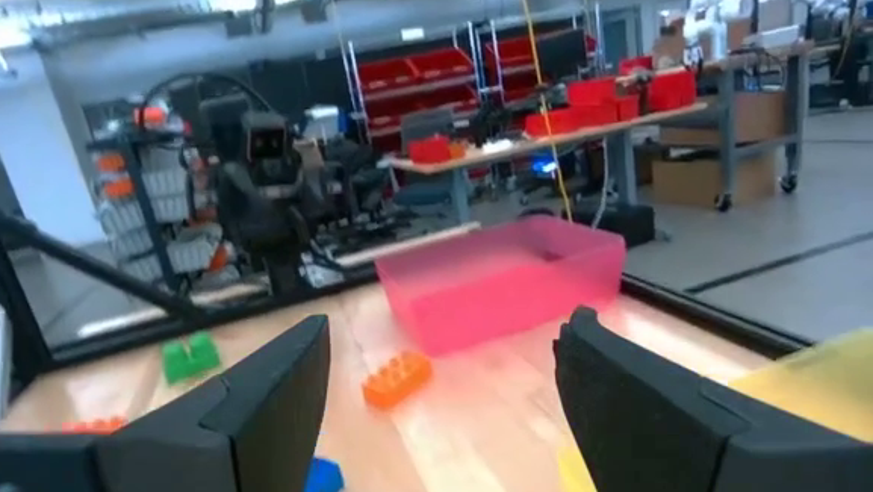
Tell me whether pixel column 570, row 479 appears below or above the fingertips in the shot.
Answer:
Below
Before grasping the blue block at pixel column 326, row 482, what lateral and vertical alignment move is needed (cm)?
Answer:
5.6 centimetres to the left, then 21.1 centimetres down
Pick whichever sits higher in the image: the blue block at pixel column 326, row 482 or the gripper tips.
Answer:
The gripper tips
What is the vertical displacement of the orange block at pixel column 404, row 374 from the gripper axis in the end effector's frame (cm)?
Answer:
20.5 centimetres down
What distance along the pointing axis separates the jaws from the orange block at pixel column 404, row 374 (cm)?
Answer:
About 27.9 centimetres
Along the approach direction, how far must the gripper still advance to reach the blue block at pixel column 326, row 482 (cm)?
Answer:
About 16.1 centimetres
